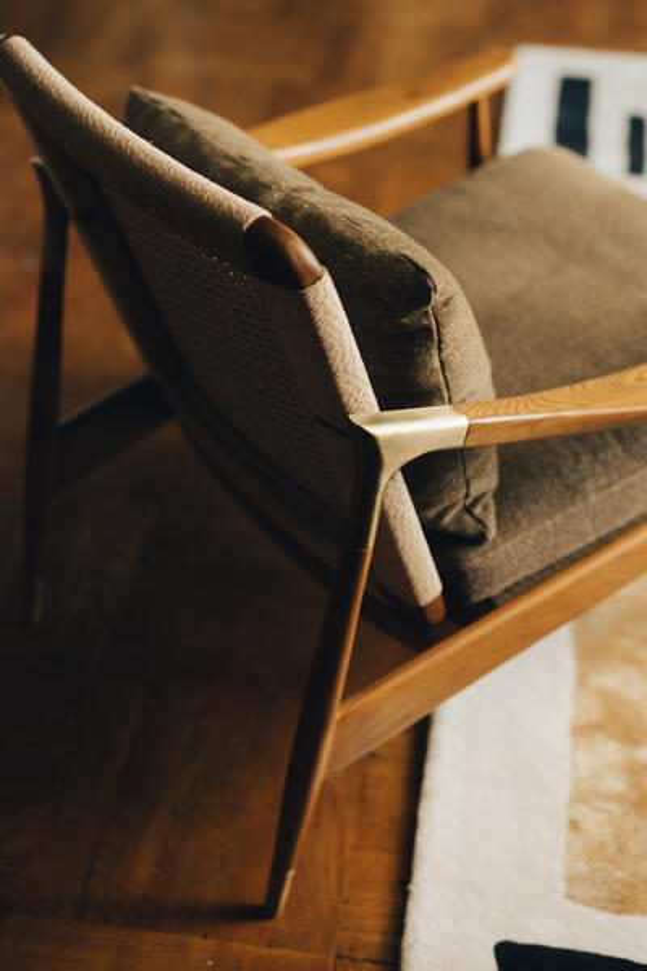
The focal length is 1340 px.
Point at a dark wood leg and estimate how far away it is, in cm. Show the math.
Pixel: (325, 690)
Edges: (270, 916), (371, 463)
Size in the image = sqrt((371 - 270)^2 + (916 - 463)^2) = 464 px
True size ≈ 46.6 cm
Depth = focal length * true size / size in the image = 1340 * 46.6 / 464 = 134.6 cm
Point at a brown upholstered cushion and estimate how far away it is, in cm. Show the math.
Pixel: (371, 293)
Edges: (141, 89), (494, 530)
Size in the image = sqrt((494 - 141)^2 + (530 - 89)^2) = 565 px
True size ≈ 52.5 cm
Depth = focal length * true size / size in the image = 1340 * 52.5 / 565 = 124.5 cm
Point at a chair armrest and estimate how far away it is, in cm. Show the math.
Pixel: (385, 110)
Edges: (269, 146), (511, 65)
Size in the image = sqrt((511 - 269)^2 + (146 - 65)^2) = 255 px
True size ≈ 34.8 cm
Depth = focal length * true size / size in the image = 1340 * 34.8 / 255 = 182.9 cm
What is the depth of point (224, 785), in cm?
166.8
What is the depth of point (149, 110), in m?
1.410
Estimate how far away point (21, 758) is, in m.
1.704
